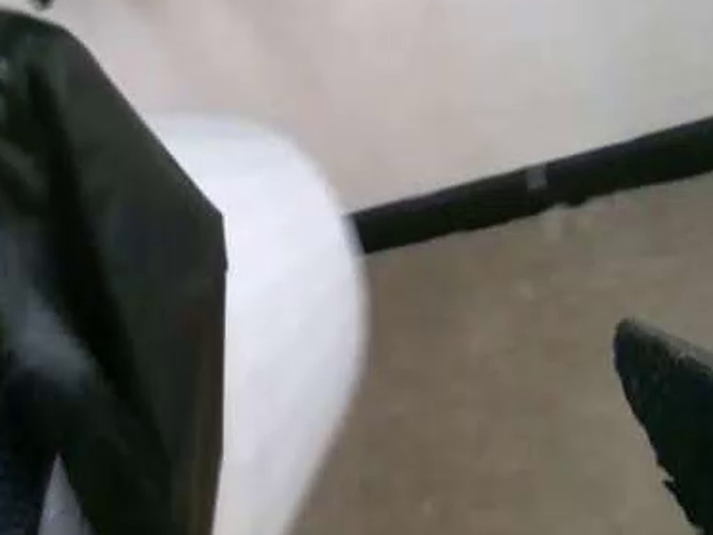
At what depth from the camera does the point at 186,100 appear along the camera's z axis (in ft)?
1.856

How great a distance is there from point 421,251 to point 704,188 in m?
0.262

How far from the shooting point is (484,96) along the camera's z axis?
580 mm

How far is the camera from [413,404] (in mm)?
636

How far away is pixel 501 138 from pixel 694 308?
0.200 m

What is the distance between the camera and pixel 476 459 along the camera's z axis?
59.5cm

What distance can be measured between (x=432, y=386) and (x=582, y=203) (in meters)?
0.201

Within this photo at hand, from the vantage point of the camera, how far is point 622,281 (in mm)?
619

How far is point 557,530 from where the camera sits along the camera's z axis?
1.806 feet

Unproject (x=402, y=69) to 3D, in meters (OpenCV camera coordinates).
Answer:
(0.037, -0.127, 0.555)

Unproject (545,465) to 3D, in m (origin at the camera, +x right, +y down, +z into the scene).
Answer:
(0.165, 0.133, 0.575)

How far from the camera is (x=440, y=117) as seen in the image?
59.5cm

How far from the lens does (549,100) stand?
1.920ft

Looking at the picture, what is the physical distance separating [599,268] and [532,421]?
13.0 cm

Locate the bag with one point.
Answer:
(39, 174)

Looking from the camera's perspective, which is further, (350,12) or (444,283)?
(444,283)

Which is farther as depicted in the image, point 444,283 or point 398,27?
point 444,283
